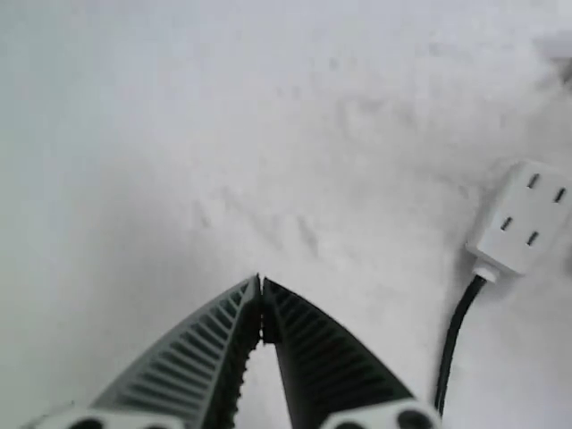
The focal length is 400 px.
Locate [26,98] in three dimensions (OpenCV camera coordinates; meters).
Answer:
(-0.194, -0.087, 0.301)

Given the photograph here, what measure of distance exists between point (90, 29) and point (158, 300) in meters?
0.20

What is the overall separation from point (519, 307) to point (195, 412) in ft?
0.56

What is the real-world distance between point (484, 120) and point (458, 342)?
111mm

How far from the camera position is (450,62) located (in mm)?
209

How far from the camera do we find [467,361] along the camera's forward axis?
0.641 feet

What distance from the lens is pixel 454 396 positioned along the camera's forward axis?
19.6 centimetres

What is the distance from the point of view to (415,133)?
0.696ft

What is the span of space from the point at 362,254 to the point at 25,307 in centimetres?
23.6

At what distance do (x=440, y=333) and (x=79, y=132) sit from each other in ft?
0.86

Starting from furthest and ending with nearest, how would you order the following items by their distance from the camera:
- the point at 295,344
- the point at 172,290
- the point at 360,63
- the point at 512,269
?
1. the point at 172,290
2. the point at 360,63
3. the point at 512,269
4. the point at 295,344

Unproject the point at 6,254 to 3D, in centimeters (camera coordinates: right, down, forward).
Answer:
(-20.2, 2.8, 29.2)

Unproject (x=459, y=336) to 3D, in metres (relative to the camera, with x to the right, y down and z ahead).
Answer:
(0.084, 0.059, 0.198)

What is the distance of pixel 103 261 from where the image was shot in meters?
0.27

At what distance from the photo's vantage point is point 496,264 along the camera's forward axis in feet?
0.64

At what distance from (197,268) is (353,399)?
0.17m

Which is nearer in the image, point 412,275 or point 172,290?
point 412,275

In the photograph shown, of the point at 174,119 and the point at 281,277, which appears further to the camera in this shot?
the point at 174,119

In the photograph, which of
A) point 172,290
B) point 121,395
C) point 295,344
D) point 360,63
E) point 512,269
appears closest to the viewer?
point 121,395

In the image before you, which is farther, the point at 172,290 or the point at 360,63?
the point at 172,290

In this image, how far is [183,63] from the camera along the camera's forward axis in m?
0.26

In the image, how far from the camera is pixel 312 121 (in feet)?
0.76

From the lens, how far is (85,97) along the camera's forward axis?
0.28 metres
